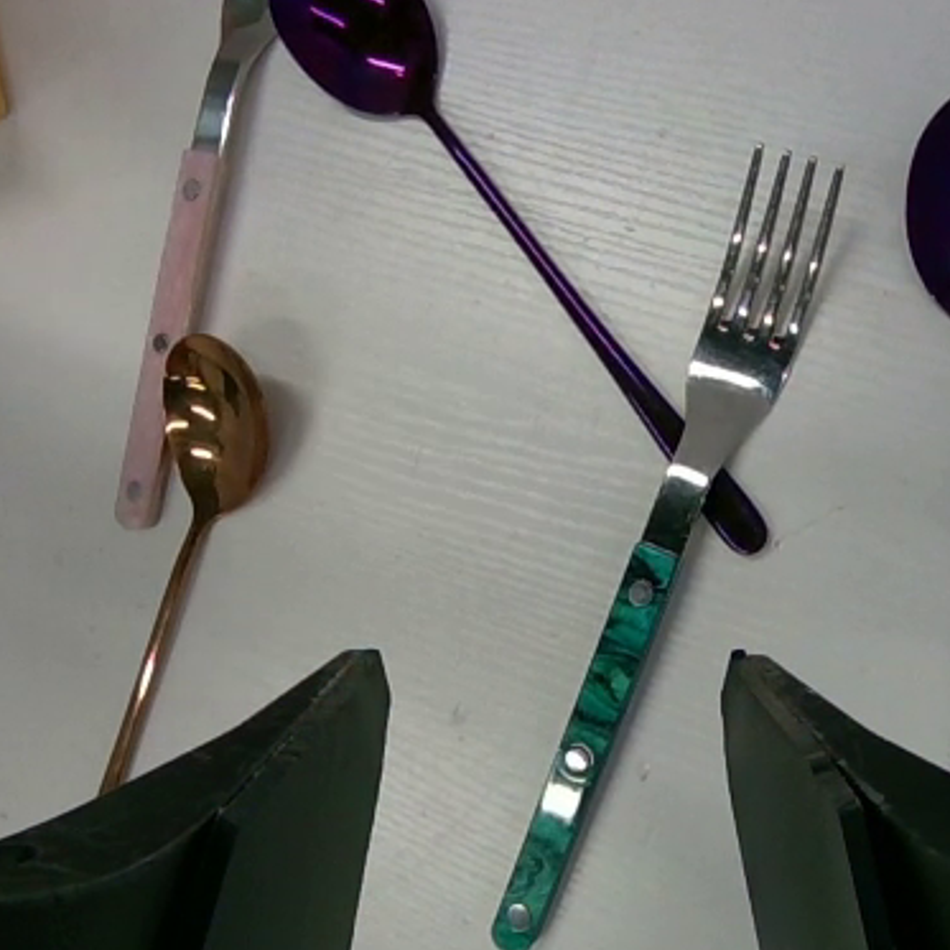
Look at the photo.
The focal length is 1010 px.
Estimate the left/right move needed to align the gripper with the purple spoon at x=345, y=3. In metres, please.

0.056 left

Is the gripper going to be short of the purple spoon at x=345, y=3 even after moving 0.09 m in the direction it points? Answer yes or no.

Yes

